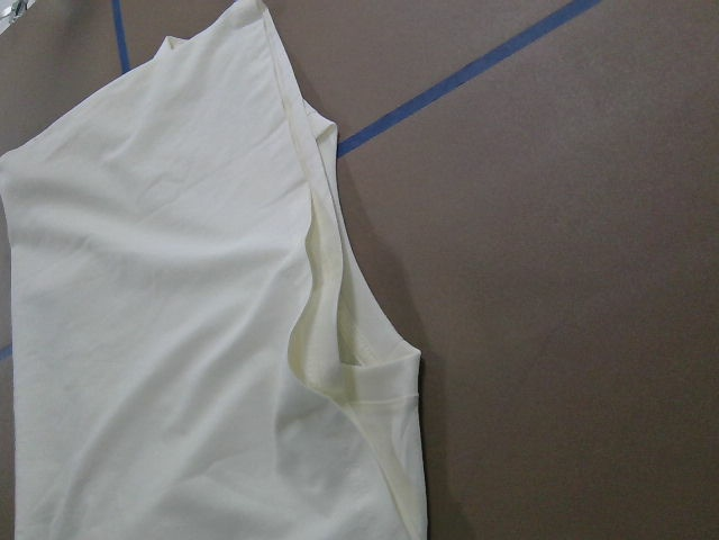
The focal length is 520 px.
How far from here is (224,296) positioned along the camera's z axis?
348 millimetres

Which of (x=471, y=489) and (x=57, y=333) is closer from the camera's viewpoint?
(x=471, y=489)

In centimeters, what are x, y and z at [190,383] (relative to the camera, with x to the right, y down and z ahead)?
(-11.3, 7.6, 34.4)

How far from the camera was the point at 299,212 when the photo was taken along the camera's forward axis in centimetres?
34.1

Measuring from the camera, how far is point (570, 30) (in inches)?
11.58

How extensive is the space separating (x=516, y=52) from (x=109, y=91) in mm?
355

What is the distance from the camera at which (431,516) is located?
262 millimetres

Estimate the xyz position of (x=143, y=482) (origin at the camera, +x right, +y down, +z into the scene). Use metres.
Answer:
(-0.143, 0.140, 0.341)

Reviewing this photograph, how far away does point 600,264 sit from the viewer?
0.256m

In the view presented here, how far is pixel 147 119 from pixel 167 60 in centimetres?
5.6

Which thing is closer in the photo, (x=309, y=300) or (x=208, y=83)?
(x=309, y=300)

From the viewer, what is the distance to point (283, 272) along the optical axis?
1.083ft

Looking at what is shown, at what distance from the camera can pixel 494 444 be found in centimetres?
25.7

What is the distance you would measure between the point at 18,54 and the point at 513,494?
666mm

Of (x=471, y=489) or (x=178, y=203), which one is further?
(x=178, y=203)

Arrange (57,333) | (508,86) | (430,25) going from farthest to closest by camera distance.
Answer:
(57,333), (430,25), (508,86)

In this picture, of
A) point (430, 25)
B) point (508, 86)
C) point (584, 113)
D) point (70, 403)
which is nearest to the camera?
point (584, 113)

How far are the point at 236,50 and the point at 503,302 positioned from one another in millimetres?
296

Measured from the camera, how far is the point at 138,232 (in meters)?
0.406

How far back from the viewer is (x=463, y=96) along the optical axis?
1.031 feet

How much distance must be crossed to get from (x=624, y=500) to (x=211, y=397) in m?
0.236

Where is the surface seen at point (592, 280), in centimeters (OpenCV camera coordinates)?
(11.4, 0.6, 25.6)

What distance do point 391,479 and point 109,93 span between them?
0.407m
